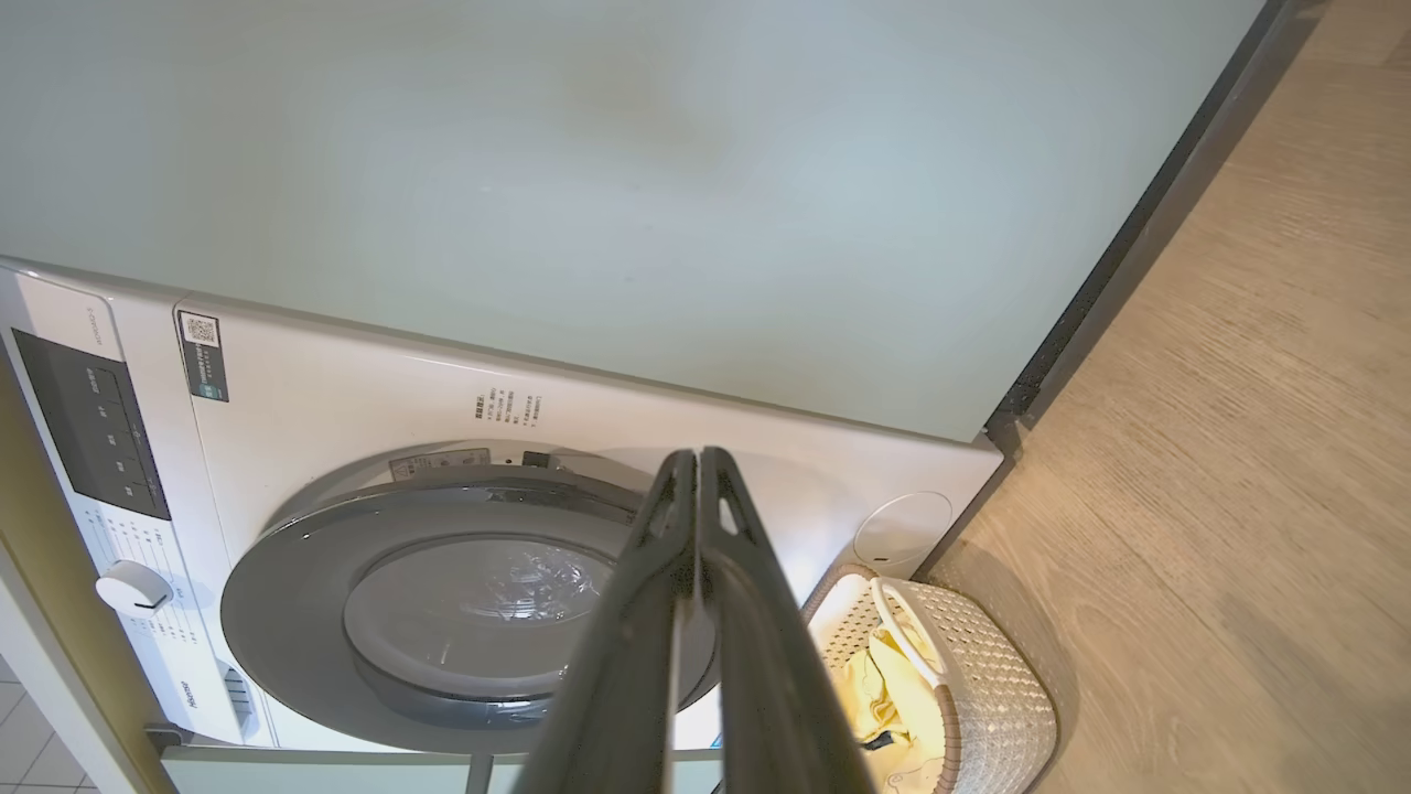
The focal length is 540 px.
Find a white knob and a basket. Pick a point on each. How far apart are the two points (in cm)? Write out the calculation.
White knob: at (135, 591), depth ~ 43.7 cm
Basket: at (997, 707), depth ~ 42.1 cm
Difference across the image ~ 72.4 cm
Depth difference = 43.7 - 42.1 = 1.6 cm
Total distance = sqrt(difference across the image**2 + depth difference**2) = sqrt(72.4**2 + 1.6**2) = 72.4 cm
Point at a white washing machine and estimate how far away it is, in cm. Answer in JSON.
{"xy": [355, 489], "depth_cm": 41.5}
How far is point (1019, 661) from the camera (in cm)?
48.2
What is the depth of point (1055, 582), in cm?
48.9
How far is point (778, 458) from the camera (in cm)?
47.5
